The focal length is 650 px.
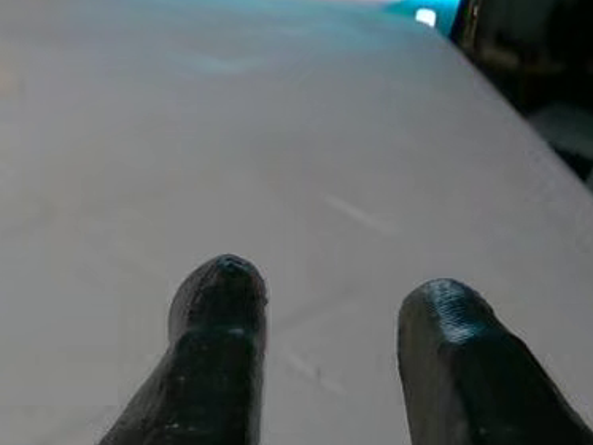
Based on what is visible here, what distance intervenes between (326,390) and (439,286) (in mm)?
137

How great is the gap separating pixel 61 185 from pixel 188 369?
0.274m

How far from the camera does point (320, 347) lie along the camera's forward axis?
0.810 ft

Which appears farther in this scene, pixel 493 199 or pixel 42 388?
pixel 493 199

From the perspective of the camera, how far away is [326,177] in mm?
375

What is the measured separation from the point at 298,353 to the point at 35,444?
9.8cm

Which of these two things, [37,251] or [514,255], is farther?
[514,255]

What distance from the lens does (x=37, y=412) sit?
19.8 centimetres

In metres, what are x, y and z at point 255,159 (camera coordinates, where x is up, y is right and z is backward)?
(0.036, -0.024, -0.380)

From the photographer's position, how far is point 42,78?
433 mm

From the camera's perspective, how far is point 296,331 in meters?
0.253

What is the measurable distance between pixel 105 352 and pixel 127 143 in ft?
0.572

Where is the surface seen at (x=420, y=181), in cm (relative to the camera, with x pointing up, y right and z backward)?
(2.4, 7.4, -39.3)

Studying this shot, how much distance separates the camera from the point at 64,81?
43.4cm

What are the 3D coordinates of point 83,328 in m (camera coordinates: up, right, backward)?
(-0.039, -0.079, -0.235)

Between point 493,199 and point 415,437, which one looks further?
point 493,199

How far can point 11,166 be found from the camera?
32.9cm

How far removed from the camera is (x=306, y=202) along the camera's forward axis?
34.5 cm

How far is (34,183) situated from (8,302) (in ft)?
0.311

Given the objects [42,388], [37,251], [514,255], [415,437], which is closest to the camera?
[415,437]

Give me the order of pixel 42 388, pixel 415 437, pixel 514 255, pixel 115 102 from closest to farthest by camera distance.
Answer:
1. pixel 415 437
2. pixel 42 388
3. pixel 514 255
4. pixel 115 102

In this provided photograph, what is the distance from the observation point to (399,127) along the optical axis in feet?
1.519
